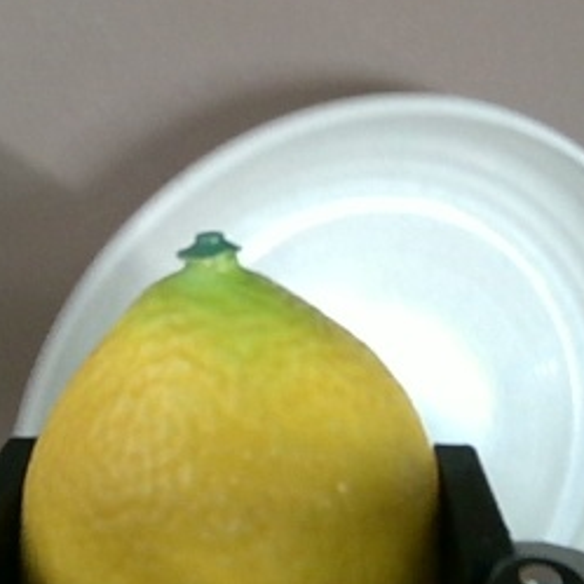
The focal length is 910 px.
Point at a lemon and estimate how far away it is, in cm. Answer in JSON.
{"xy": [235, 507], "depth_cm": 11.7}
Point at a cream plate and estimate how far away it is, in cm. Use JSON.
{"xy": [549, 343], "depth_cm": 26.7}
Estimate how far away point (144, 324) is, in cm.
13.5
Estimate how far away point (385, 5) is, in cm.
25.1
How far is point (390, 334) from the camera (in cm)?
25.0
